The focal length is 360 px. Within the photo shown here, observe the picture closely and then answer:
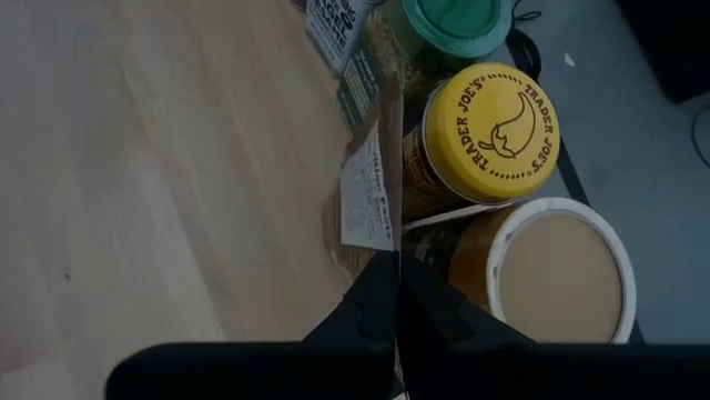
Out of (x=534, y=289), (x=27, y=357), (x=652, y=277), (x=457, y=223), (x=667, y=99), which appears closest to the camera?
(x=534, y=289)

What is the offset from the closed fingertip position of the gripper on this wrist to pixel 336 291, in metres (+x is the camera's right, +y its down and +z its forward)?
(-0.023, 0.032, 0.096)

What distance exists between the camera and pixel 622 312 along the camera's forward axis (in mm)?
119

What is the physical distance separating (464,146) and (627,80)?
6.198 feet

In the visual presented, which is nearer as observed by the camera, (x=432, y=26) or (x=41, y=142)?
(x=432, y=26)

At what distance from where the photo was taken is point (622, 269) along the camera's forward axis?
12.0 cm

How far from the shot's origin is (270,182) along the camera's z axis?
0.674 feet

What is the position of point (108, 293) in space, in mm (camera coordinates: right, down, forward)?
(-127, 47, 181)

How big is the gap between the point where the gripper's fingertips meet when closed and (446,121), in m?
0.049

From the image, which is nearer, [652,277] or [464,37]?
[464,37]

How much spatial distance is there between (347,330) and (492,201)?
3.17 inches

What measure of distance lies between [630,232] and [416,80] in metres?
1.681

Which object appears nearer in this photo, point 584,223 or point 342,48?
point 584,223

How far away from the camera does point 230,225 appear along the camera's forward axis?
19.7 centimetres

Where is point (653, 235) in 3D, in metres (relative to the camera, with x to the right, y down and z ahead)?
(1.201, 0.135, 1.458)

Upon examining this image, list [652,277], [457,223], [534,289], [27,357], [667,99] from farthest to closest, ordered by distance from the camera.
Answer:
[667,99] → [652,277] → [27,357] → [457,223] → [534,289]

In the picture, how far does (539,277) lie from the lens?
112 millimetres

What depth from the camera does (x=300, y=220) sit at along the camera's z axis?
0.206 meters

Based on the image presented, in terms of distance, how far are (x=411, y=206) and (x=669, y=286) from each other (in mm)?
1801

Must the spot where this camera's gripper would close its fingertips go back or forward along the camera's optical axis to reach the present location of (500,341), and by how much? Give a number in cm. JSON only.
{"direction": "back", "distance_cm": 5.2}

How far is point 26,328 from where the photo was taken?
17.3cm

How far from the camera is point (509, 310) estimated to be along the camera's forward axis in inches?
4.26

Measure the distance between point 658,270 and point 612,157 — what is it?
1.593 feet

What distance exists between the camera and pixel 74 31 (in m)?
0.193

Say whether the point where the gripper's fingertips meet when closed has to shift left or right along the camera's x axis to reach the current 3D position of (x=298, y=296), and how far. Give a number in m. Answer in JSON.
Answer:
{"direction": "left", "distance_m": 0.043}

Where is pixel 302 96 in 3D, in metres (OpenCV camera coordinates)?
(-0.034, -0.063, 0.217)
